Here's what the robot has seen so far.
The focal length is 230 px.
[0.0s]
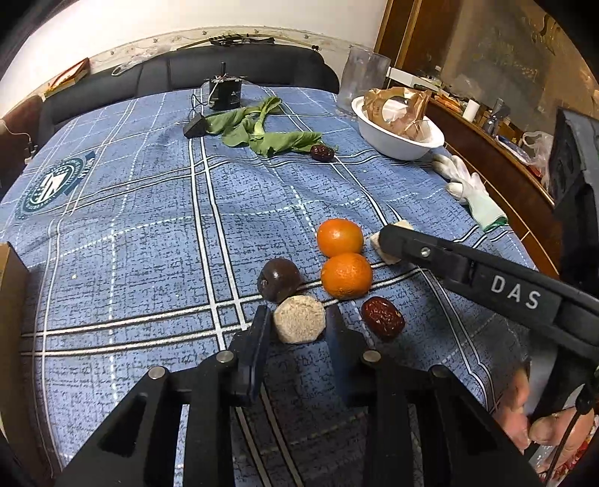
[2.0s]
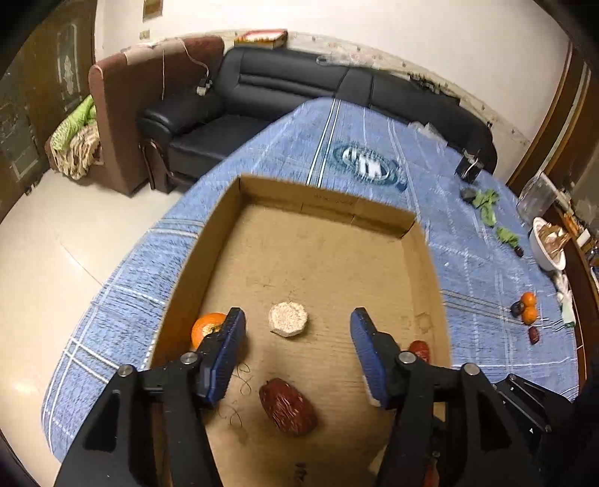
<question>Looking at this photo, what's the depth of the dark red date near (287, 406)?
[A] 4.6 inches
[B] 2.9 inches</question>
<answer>[A] 4.6 inches</answer>
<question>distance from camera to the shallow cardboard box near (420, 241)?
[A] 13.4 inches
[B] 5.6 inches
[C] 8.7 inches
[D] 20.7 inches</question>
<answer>[C] 8.7 inches</answer>
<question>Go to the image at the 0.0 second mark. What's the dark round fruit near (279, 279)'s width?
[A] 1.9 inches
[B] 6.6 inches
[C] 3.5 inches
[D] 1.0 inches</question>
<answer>[D] 1.0 inches</answer>
